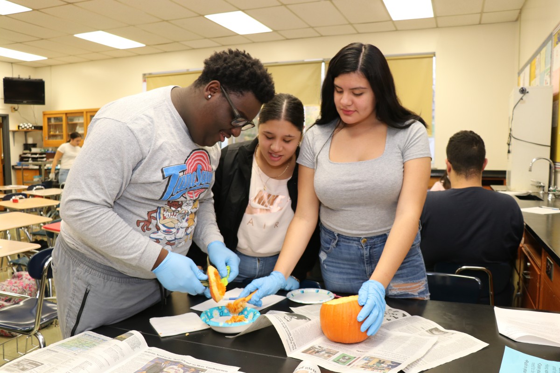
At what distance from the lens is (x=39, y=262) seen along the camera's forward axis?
2.16 m

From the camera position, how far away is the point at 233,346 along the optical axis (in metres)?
1.06

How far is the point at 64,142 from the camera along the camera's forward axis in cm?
865

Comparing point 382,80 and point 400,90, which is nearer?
point 382,80

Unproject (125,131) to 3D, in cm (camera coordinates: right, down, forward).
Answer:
(-39, -14, 106)

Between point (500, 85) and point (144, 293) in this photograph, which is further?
point (500, 85)

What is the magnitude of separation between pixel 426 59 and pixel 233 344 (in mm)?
5810

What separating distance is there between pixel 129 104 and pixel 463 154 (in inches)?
74.1

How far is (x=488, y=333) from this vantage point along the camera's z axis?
1091 millimetres

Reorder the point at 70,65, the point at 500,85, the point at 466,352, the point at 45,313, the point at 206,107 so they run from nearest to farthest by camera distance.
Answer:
the point at 466,352, the point at 206,107, the point at 45,313, the point at 500,85, the point at 70,65

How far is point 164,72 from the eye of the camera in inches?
299

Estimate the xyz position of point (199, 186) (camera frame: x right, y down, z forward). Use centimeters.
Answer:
(-24, 0, 127)

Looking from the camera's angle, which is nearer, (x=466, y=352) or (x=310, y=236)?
(x=466, y=352)

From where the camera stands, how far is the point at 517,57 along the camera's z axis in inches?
215

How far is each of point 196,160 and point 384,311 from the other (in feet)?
2.28

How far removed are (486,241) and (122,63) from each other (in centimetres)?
752

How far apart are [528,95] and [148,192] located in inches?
145

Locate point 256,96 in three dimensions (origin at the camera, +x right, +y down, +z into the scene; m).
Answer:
(-0.07, -0.26, 1.22)

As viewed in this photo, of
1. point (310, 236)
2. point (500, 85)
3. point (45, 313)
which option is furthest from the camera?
point (500, 85)

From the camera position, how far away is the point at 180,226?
4.14 feet

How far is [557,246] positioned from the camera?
1.78 metres

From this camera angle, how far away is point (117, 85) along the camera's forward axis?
802 cm

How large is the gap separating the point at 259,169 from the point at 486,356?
1.11 m
